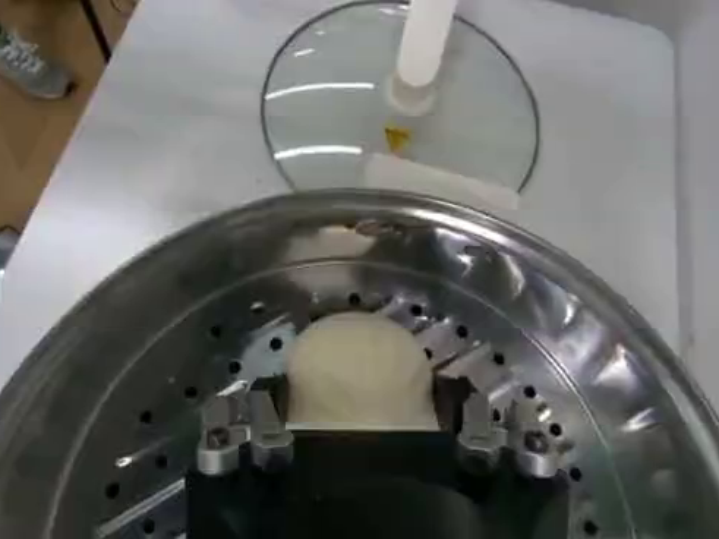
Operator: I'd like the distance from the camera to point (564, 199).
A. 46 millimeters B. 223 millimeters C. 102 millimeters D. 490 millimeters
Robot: D
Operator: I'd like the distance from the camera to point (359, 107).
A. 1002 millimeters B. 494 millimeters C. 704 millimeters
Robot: B
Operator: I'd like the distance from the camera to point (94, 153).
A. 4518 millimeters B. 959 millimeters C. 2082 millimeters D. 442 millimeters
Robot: D
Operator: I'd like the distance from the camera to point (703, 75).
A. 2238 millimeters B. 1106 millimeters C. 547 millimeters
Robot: C
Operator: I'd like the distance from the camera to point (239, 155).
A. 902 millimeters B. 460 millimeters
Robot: B
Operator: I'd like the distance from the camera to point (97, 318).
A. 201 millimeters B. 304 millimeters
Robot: A
